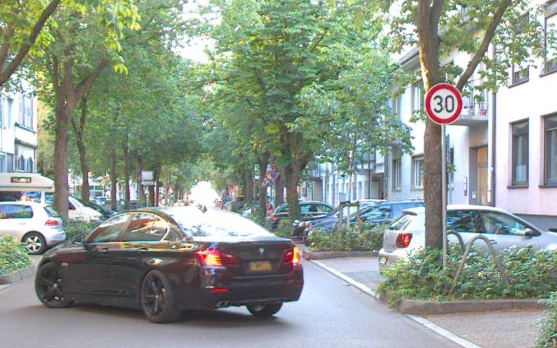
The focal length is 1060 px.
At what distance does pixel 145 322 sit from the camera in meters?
13.6

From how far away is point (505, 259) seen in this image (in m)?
16.2

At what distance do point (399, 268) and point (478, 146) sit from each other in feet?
76.1

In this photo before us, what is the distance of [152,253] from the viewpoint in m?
13.7

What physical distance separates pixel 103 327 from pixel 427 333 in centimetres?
393

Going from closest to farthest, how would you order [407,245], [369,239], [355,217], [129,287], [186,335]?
[186,335]
[129,287]
[407,245]
[369,239]
[355,217]

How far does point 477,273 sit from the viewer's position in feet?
51.2

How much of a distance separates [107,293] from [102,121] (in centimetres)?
3251

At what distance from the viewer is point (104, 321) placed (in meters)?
13.9

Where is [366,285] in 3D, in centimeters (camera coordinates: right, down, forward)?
(164, 197, 1956)

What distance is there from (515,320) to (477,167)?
25.2 m

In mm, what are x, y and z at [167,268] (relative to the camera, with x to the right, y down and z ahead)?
(-1391, 1135, 13436)

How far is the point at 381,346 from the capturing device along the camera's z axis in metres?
11.5

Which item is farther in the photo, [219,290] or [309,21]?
[309,21]

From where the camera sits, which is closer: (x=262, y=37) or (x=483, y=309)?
(x=483, y=309)

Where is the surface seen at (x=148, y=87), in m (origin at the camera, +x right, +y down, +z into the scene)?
(-5.38, -3.45, 44.62)

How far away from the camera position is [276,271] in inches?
524

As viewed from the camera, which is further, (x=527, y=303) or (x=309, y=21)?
(x=309, y=21)

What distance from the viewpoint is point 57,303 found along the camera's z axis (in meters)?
15.9

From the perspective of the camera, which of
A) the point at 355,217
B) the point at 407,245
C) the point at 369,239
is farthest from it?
the point at 355,217

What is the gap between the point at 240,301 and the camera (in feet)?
42.7

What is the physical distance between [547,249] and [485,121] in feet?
65.1

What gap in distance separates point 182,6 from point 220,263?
86.2 feet
